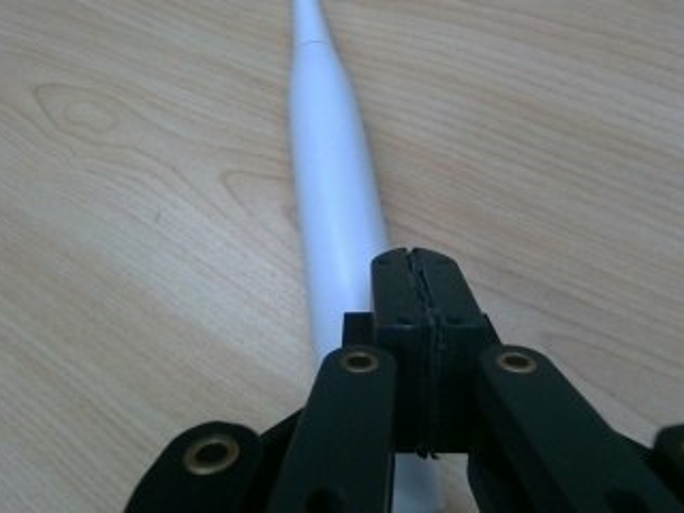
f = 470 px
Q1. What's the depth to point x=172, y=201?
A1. 16.5cm

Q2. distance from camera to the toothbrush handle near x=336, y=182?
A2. 14.1cm

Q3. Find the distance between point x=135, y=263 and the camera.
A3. 15.6cm

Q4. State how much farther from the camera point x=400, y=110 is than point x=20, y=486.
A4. 4.1cm

